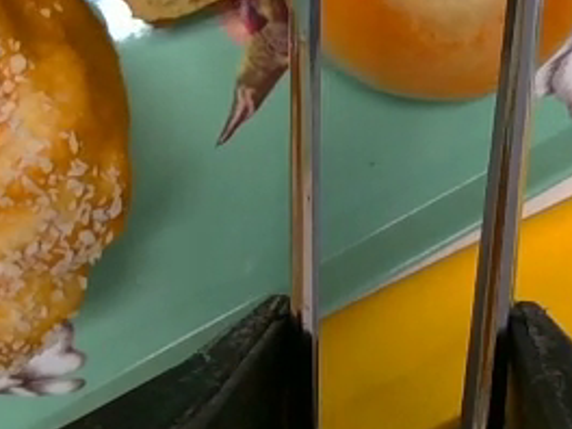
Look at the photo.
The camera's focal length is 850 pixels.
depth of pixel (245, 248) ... 29.4 cm
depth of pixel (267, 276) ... 29.7 cm
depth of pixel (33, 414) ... 29.9 cm
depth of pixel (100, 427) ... 9.3 cm
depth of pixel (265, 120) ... 28.7 cm
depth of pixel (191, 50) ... 28.1 cm
